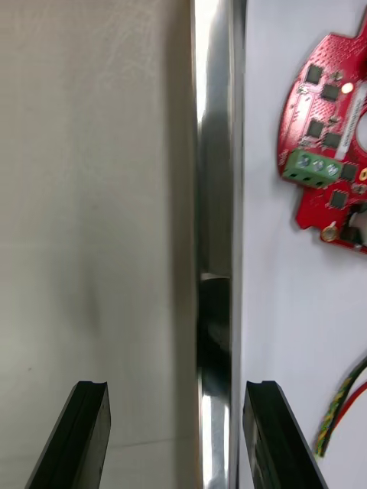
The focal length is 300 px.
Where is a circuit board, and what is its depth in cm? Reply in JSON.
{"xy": [317, 141], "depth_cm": 11.7}
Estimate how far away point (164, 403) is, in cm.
13.6
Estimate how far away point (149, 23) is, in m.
0.103
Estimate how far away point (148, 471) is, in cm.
14.3
